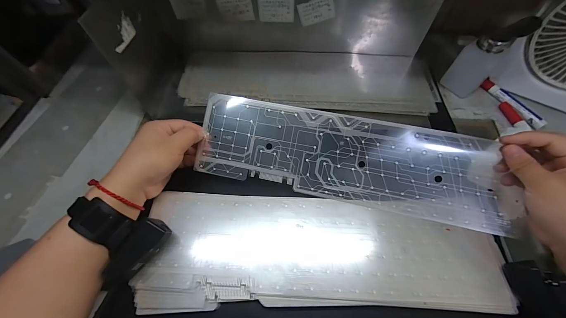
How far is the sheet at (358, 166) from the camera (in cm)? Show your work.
Endpoints: (203, 125), (522, 193)
Physical span ≈ 42.3 cm
Apparent span = √((522 - 203)² + (193 - 125)²) = 326 px
Focal length ≈ 240 px
Distance from the camera = focal length · physical span / apparent span = 240 · 42.3 / 326 = 31.1 cm
